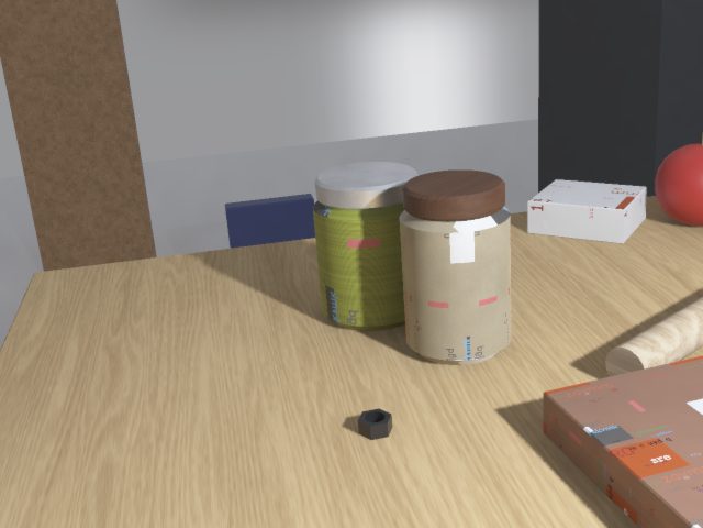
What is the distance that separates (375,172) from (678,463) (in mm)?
280

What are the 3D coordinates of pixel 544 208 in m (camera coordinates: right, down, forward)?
(0.157, -0.045, 0.740)

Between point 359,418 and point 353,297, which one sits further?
point 353,297

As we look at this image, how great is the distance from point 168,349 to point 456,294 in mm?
198

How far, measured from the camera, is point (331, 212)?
0.576 m

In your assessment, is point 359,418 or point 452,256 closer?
point 359,418

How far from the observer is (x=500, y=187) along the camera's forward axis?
0.518m

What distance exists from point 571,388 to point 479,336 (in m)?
0.085

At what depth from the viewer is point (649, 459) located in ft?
1.297

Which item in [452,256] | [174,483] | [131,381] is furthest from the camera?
[131,381]

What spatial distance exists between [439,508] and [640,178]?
1464 mm

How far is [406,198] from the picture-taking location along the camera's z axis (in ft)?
1.718

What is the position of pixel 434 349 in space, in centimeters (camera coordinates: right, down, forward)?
(4.9, 5.0, 53.9)

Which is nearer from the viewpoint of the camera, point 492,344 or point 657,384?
point 657,384

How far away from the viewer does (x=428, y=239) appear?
0.515 metres

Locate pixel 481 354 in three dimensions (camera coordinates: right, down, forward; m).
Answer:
(0.077, 0.053, 0.536)

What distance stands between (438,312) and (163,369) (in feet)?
0.580

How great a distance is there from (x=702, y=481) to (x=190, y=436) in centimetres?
25.8

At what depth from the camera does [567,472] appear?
43.3 cm

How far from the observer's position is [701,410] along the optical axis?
42.9cm

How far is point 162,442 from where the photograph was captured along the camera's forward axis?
0.485 metres

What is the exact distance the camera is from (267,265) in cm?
72.8

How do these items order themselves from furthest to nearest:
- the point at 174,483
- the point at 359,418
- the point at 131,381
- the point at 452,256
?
1. the point at 131,381
2. the point at 452,256
3. the point at 359,418
4. the point at 174,483
